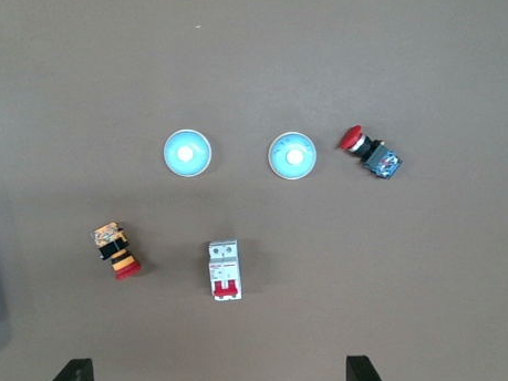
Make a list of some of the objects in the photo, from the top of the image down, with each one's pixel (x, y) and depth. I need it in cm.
- light blue round cup: [187, 153]; 56.4 cm
- light blue round cup: [292, 155]; 55.5 cm
- orange toy figure: [111, 239]; 57.9 cm

